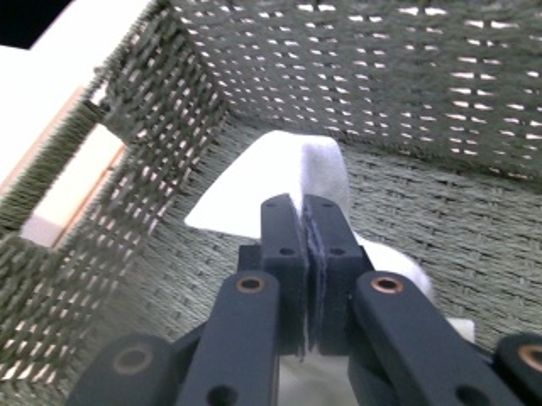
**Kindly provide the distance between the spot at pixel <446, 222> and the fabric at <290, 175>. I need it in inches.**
5.0

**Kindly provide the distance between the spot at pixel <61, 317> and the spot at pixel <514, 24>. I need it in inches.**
11.5

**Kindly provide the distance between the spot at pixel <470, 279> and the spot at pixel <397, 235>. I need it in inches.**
1.8

